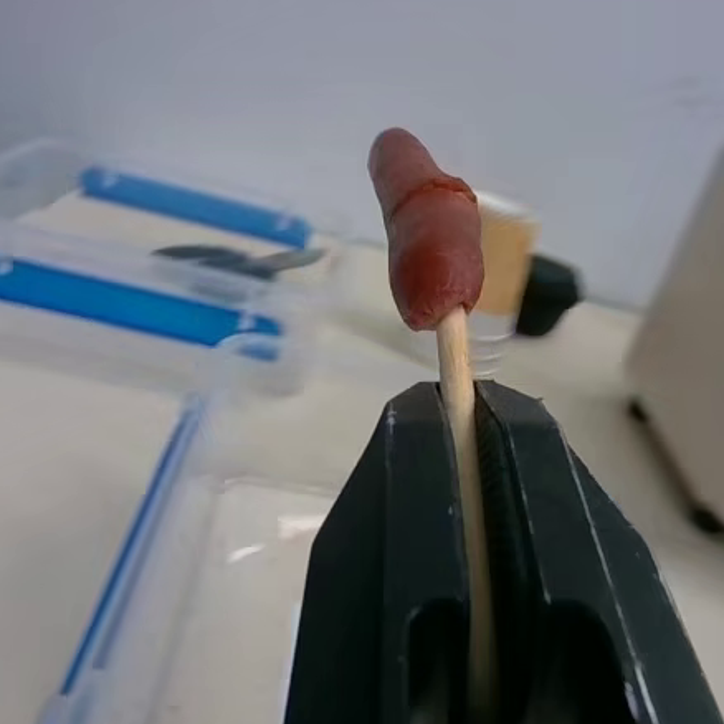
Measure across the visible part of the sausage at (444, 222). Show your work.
True span ≈ 1.8 cm
Edge pixels: (387, 233), (478, 216)
Span in pixels = √((478 - 387)² + (233 - 216)²) = 93 px
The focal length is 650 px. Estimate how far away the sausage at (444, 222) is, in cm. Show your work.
Distance from the camera = focal length · true span / span in pixels = 650 · 1.8 / 93 = 12.6 cm
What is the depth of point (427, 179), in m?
0.134
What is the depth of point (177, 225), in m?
0.478
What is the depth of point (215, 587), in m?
0.202
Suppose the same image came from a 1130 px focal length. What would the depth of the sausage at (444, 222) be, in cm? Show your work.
Distance from the camera = focal length · true span / span in pixels = 1130 · 1.8 / 93 = 21.9 cm
